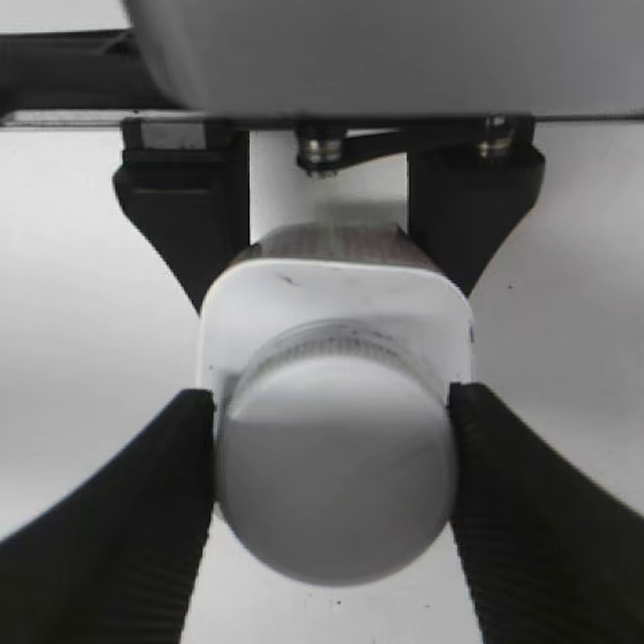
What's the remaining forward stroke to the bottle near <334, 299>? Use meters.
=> 0.017 m
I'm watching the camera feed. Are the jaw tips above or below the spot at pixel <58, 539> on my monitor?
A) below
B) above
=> B
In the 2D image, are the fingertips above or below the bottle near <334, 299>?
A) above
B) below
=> B
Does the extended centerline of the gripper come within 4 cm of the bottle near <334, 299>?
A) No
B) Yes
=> B
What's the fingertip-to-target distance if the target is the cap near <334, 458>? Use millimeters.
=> 18 mm
